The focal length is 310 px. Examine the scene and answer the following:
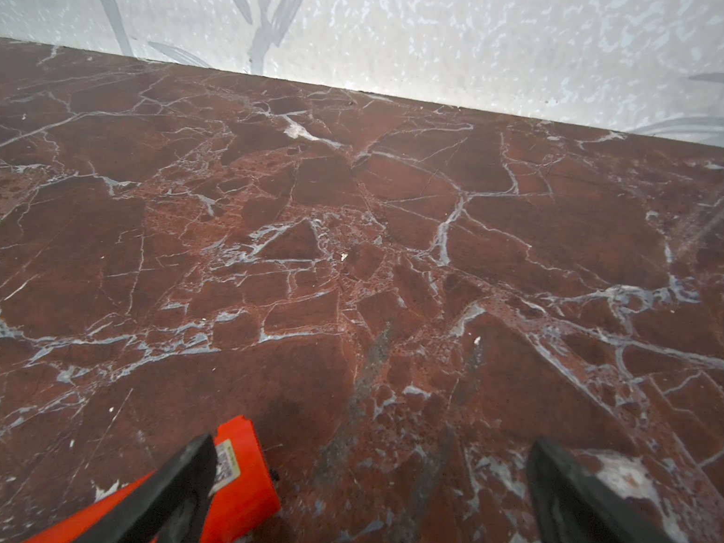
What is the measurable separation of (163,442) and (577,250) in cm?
28.6

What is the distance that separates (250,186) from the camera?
27.1 centimetres

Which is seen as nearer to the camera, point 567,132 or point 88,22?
point 567,132

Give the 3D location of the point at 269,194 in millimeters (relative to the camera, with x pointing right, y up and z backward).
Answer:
(-78, 60, -266)

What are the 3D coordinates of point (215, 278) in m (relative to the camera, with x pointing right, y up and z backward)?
(-0.098, -0.004, -0.214)

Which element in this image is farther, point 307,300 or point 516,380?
point 307,300

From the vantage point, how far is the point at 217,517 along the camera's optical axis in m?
0.117

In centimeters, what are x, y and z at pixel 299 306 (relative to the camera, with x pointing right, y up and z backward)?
(-4.0, -2.0, -20.2)

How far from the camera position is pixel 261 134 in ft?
1.048

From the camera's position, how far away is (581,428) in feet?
0.528

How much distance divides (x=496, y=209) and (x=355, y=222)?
118mm

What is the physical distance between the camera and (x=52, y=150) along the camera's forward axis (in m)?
0.298

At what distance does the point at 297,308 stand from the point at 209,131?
223 millimetres

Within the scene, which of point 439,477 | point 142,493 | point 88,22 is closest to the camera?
point 142,493

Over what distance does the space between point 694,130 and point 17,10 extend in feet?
2.990

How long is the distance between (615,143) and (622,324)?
0.722 ft

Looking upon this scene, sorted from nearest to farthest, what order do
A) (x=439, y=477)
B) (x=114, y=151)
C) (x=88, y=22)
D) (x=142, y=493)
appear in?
1. (x=142, y=493)
2. (x=439, y=477)
3. (x=114, y=151)
4. (x=88, y=22)

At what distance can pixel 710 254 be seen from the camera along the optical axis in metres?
0.233

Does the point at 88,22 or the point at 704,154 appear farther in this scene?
the point at 88,22

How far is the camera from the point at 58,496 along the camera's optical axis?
143 millimetres

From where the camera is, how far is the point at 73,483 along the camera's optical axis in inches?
5.75

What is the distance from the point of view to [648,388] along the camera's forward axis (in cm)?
17.4

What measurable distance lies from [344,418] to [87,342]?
6.09 inches
